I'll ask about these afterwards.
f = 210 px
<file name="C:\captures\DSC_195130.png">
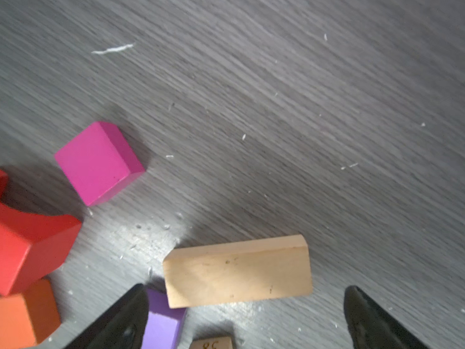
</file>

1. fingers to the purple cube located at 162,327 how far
53 mm.
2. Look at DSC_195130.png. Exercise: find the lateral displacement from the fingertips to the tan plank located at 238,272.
Left by 3 mm.
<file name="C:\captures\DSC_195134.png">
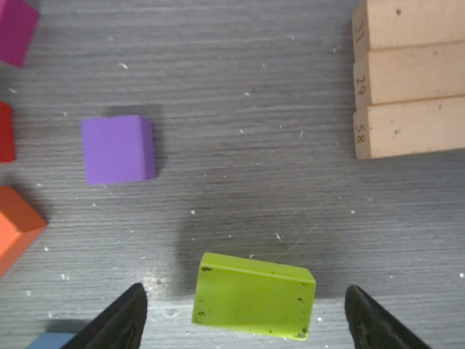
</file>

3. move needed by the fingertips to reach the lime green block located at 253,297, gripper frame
Right by 4 mm, down by 12 mm and forward by 7 mm.
